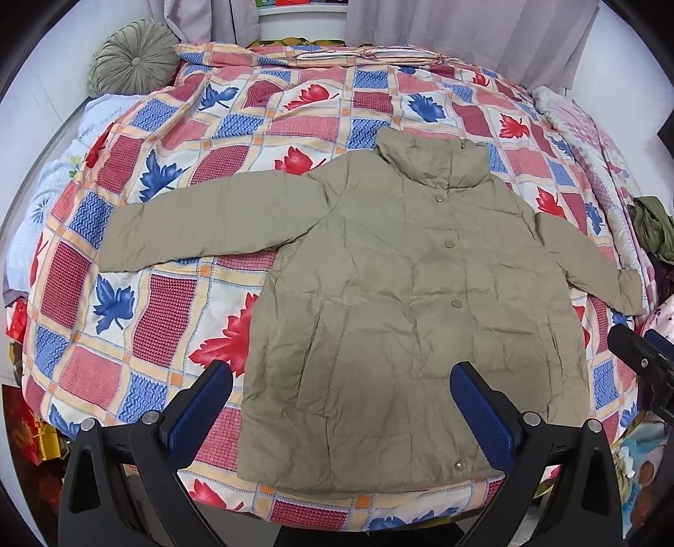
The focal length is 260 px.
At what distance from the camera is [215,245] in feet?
1.193

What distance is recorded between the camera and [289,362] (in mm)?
314

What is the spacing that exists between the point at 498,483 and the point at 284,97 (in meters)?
0.883

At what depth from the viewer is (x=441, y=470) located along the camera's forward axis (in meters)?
0.254

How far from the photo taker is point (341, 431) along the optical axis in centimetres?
28.4

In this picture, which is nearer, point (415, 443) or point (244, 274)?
point (415, 443)

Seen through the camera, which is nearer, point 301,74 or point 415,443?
point 415,443

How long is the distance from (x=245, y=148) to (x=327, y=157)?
0.566 feet

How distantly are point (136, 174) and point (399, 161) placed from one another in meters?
0.558

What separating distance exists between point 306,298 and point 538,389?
0.388 m

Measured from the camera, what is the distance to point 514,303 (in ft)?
1.185

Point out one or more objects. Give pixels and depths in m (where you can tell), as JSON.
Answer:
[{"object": "khaki padded jacket", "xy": [379, 294], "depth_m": 0.364}, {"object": "quilt", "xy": [172, 305], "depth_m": 0.357}, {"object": "round green cushion", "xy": [135, 60]}]

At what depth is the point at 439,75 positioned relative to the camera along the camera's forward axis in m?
0.609

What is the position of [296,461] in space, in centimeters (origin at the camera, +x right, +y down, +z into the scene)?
(-5.2, 20.8, 26.1)

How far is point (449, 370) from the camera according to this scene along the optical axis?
0.318 meters

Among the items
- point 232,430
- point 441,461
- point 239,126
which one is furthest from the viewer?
point 239,126

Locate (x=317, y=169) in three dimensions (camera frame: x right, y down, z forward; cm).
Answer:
(-4.1, -22.1, 44.8)

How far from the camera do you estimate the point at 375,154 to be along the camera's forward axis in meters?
0.452
